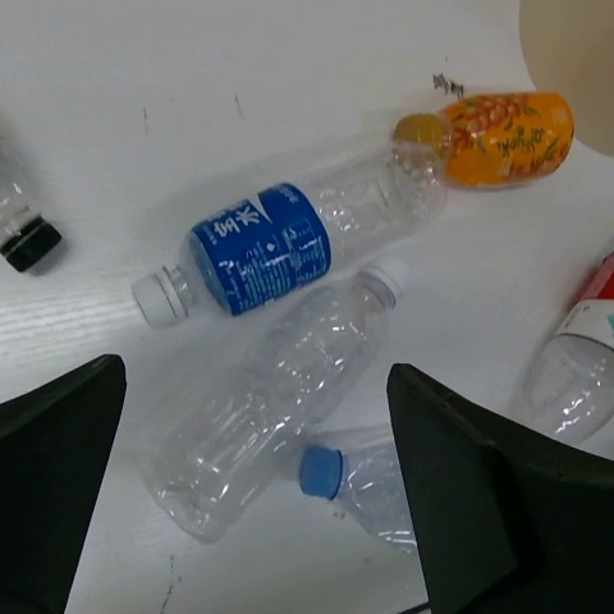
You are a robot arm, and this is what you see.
Input: Can you tell whether the blue label is broader than 4 cm?
A: No
B: Yes
Output: B
Input: will need to grip the orange-filled bottle at column 494, row 140, how wide is it
A: 13 cm
B: 56 cm
C: 27 cm
D: 6 cm
Output: D
Input: Length of the straight line joining the blue label at column 264, row 248 and the plastic bottle at column 236, row 434?
A: 18 cm
B: 13 cm
C: 9 cm
Output: B
Input: Give me the range from the camera to the orange-filled bottle at column 494, row 140.
A: 34 cm
B: 9 cm
C: 14 cm
D: 22 cm
Output: A
